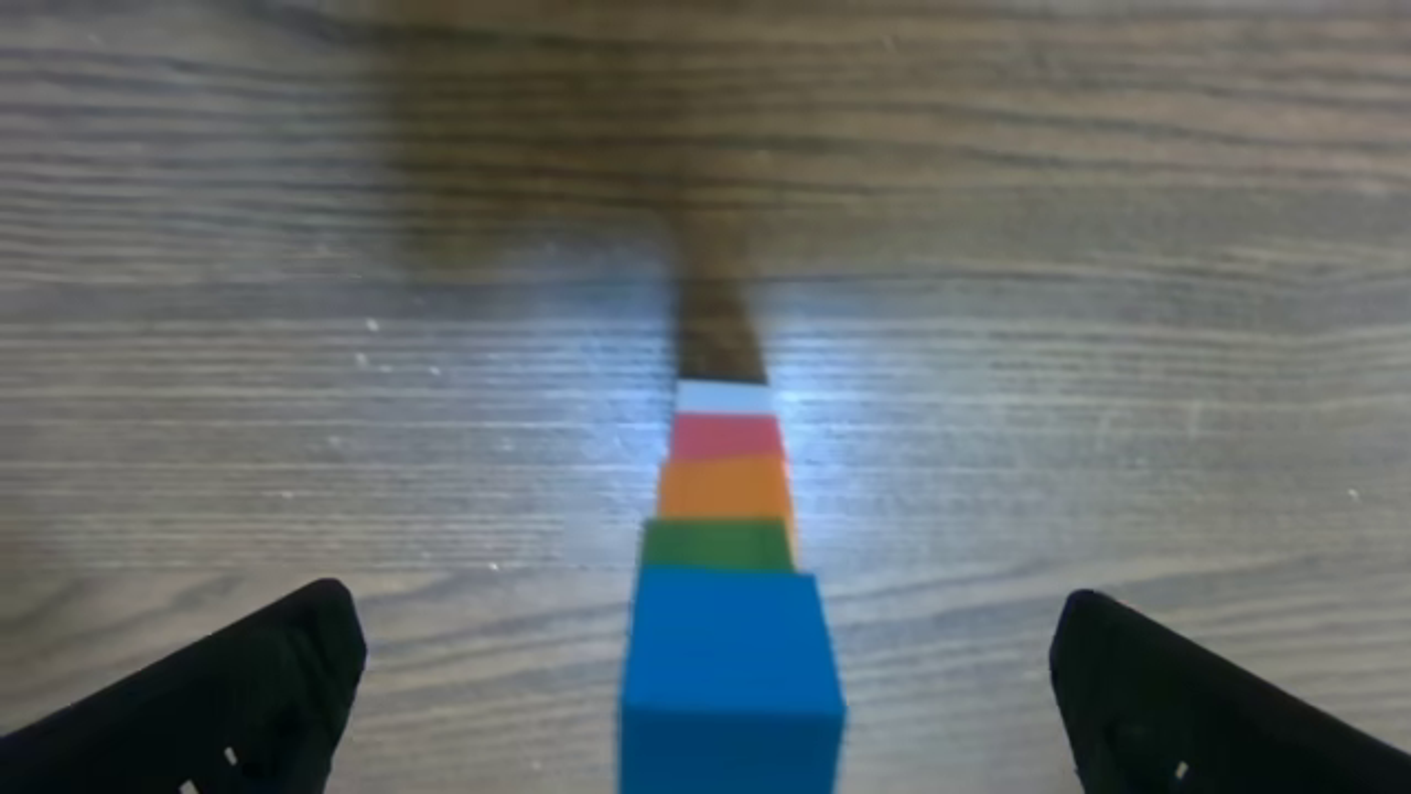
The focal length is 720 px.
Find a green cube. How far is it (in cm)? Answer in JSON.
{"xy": [737, 543], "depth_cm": 11.9}
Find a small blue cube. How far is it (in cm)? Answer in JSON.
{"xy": [737, 620], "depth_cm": 10.1}
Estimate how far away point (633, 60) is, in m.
0.17
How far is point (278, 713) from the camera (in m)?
0.08
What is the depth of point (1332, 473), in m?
0.21
